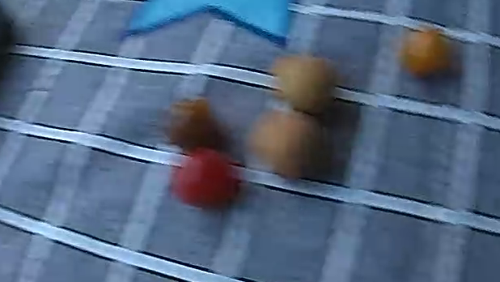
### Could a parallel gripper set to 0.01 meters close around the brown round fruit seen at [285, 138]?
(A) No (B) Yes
(A) No

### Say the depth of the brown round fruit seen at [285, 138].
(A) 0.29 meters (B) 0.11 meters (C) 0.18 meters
(C) 0.18 meters

